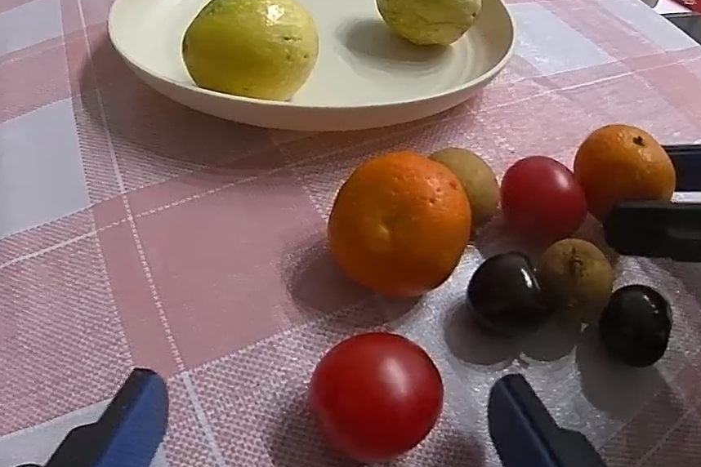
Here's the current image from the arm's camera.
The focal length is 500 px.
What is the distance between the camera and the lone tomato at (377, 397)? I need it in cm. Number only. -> 10.5
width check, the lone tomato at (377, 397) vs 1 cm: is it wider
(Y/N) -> Y
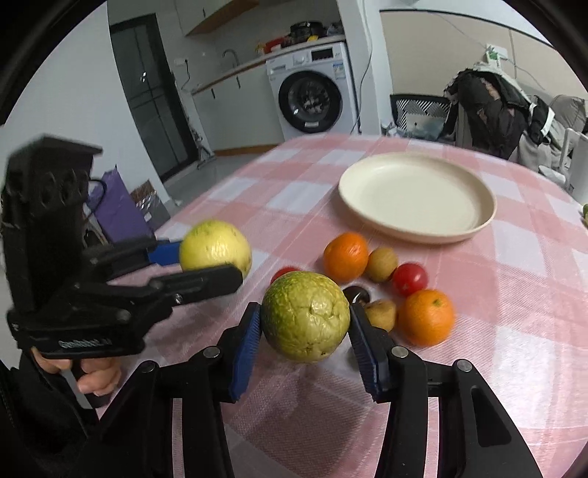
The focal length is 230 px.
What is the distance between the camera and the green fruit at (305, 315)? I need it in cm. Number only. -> 9.1
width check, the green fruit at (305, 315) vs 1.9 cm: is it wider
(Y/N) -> Y
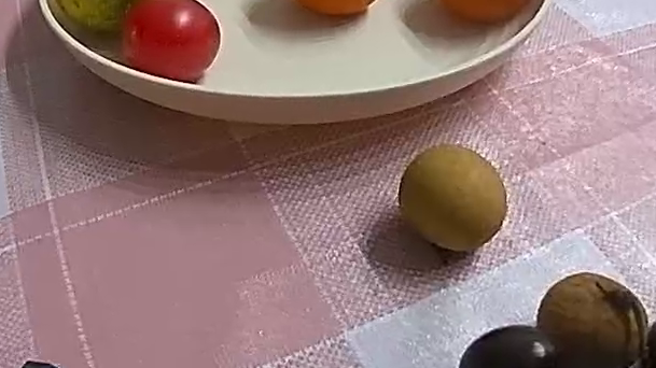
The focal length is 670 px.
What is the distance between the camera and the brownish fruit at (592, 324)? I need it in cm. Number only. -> 13.8
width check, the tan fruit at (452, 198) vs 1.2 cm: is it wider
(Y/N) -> Y
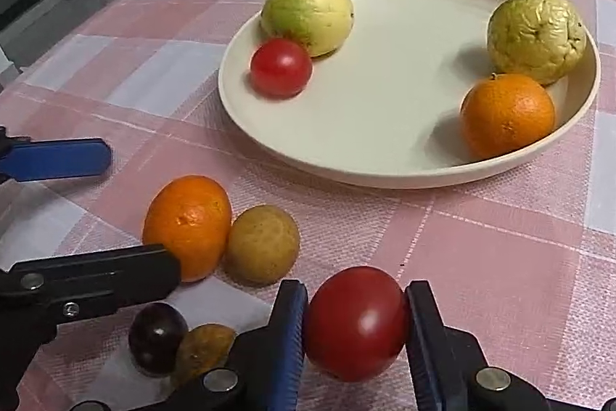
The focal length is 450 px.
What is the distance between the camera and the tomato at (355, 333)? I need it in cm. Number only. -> 10.6
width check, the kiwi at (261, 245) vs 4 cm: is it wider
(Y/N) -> N
